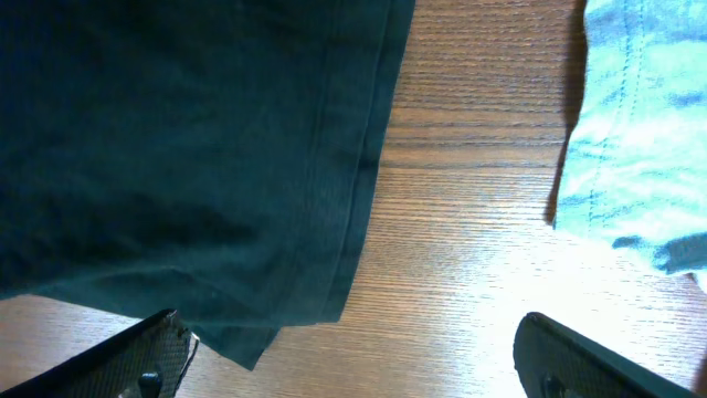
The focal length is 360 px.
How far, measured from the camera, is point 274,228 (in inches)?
7.47

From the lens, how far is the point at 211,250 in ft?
0.643

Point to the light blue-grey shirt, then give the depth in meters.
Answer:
(641, 144), 0.154 meters

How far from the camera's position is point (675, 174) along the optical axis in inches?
6.20

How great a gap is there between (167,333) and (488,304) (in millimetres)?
166

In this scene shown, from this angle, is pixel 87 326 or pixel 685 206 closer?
pixel 685 206

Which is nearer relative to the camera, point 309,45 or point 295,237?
point 309,45

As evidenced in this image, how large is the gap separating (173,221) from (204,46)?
0.309 feet

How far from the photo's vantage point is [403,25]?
15.4 cm

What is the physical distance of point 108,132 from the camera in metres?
0.186

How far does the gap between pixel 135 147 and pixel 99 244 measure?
2.67 inches

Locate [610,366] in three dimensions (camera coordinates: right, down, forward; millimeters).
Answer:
(47, 30, 64)

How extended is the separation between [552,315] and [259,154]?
0.586 feet

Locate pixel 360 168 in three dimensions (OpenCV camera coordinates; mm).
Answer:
(5, -14, 177)

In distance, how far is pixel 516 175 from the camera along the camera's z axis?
0.171 meters

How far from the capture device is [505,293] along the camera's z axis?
194mm

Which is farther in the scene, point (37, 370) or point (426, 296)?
point (37, 370)

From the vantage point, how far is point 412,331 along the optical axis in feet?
0.690
